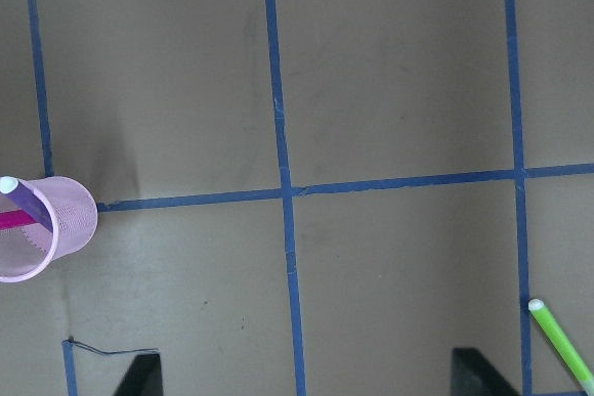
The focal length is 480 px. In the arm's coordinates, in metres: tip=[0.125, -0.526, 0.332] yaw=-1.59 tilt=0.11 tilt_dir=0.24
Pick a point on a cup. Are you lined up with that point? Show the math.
Cup: at (25, 237)
Where the gripper would land: (291, 244)
Offset right in the image: about -0.277 m
Offset up in the image: about 0.013 m
Image right, in the arm's axes = (cos(yaw), sin(yaw)) = (cos(-1.59), sin(-1.59)) = (-0.019, -1.000)
Image up, in the arm's axes = (-sin(yaw), cos(yaw)) = (1.000, -0.019)
Move = offset right * image right + offset up * image up = -0.277 * (-0.019, -1.000) + 0.013 * (1.000, -0.019) = (0.018, 0.277) m
New position = tip + move = (0.125, -0.526) + (0.018, 0.277) = (0.143, -0.249) m
Length of the move = sqrt(0.018^2 + 0.277^2) = 0.278 m
Lined up (within 0.02 m)? 0.278 >= 0.02, so no
